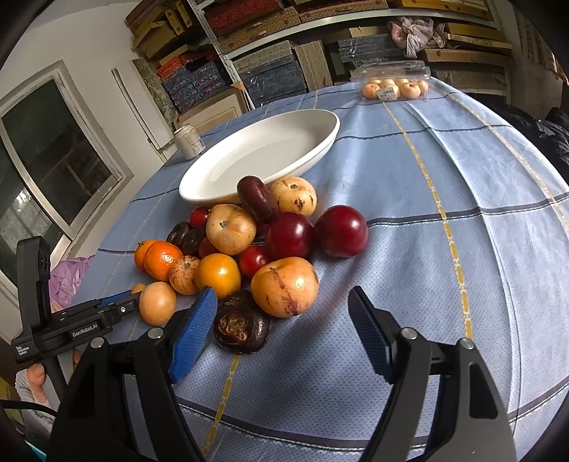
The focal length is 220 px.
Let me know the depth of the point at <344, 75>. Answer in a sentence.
The distance between the lens and the point at <344, 75> is 110.2 centimeters.
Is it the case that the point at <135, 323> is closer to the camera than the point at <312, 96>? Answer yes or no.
Yes
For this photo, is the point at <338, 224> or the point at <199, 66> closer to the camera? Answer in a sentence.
When the point at <338, 224> and the point at <199, 66> are compared by distance to the camera, the closer is the point at <338, 224>.
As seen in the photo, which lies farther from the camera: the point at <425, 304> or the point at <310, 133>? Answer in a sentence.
When the point at <425, 304> and the point at <310, 133> are compared by camera distance, the farther is the point at <310, 133>.
